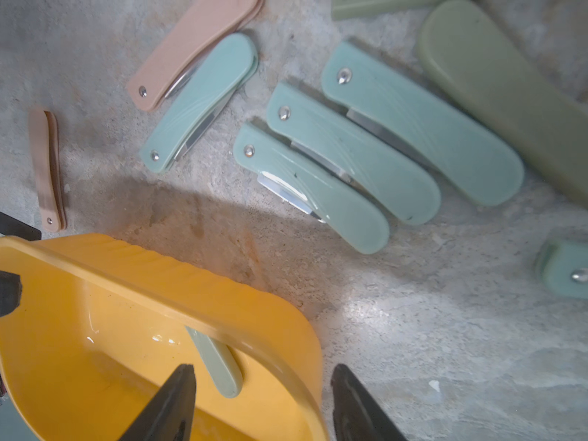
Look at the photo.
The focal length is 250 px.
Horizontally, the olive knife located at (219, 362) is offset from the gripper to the left.
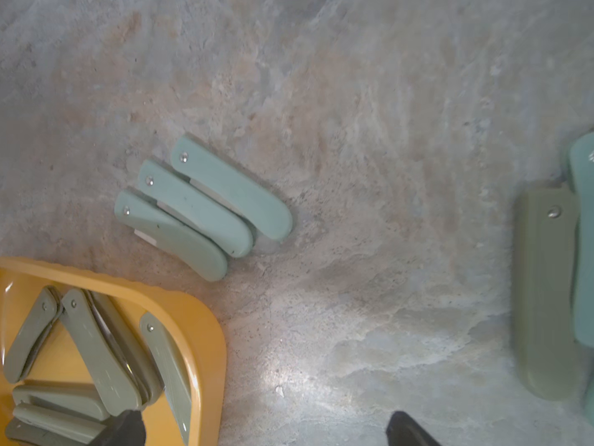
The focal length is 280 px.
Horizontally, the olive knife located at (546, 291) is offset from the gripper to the right.
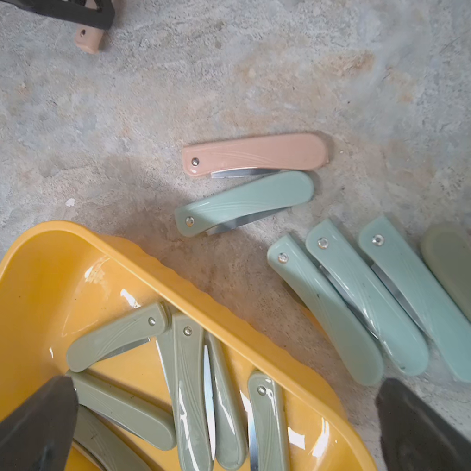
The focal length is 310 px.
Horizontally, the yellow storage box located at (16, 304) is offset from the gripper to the left.
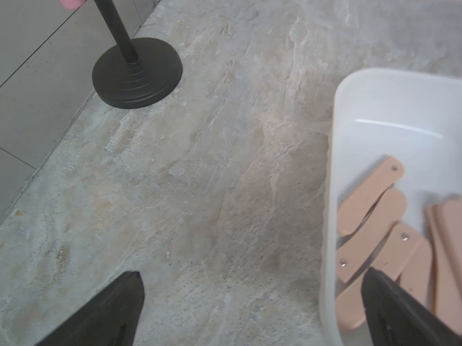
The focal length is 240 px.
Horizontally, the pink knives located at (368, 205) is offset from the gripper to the right.
